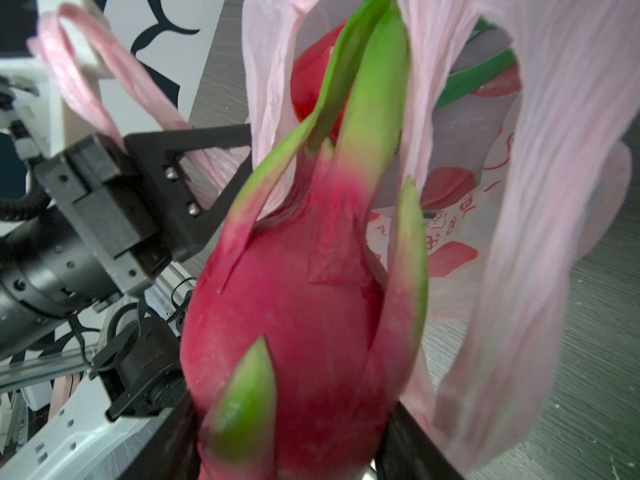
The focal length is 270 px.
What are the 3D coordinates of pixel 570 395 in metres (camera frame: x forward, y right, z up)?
(0.219, 0.181, -0.106)

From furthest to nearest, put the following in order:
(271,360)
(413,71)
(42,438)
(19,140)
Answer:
1. (42,438)
2. (19,140)
3. (413,71)
4. (271,360)

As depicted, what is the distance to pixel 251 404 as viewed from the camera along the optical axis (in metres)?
0.065

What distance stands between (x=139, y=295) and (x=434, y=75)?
14.9cm

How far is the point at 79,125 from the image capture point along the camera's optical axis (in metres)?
0.113

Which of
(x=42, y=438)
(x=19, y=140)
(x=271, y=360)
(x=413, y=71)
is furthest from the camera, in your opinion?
(x=42, y=438)

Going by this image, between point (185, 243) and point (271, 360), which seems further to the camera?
point (185, 243)

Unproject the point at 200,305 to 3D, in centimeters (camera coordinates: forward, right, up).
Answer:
(7.5, -3.5, -1.8)

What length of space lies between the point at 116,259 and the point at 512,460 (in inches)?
12.20

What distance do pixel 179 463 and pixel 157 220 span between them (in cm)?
11.1

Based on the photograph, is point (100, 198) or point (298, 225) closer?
point (298, 225)

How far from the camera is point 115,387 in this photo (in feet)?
0.822

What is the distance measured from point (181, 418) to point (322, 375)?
0.127ft

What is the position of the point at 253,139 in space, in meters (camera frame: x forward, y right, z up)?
(0.156, -0.041, 0.056)

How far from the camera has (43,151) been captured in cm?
12.5

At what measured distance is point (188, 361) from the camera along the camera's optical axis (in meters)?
0.072

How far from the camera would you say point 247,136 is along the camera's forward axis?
0.509 ft

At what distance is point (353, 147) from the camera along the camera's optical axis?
0.275 feet

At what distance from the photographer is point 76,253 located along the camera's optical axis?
12.4 centimetres

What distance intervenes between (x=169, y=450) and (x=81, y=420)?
0.287m

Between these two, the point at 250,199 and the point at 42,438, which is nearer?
the point at 250,199

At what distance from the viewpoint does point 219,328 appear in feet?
0.232
